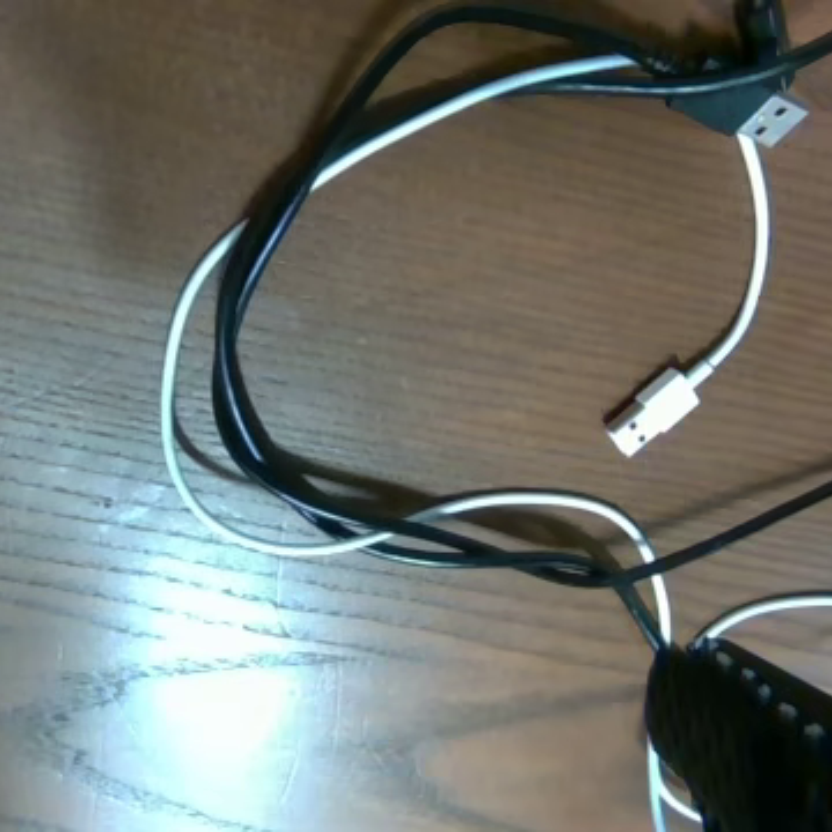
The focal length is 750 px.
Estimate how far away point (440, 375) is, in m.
0.206
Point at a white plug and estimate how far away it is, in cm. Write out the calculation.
Position in the image: (666, 400)
Edge pixels: (619, 448), (688, 379)
Size in pixels = sqrt((688 - 619)**2 + (448 - 379)**2) = 98 px
Actual size ~ 2.7 cm
Distance from the camera = focal length * actual size / size in pixels = 750 * 2.7 / 98 = 20.7 cm
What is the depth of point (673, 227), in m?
0.202
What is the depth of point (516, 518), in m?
0.224
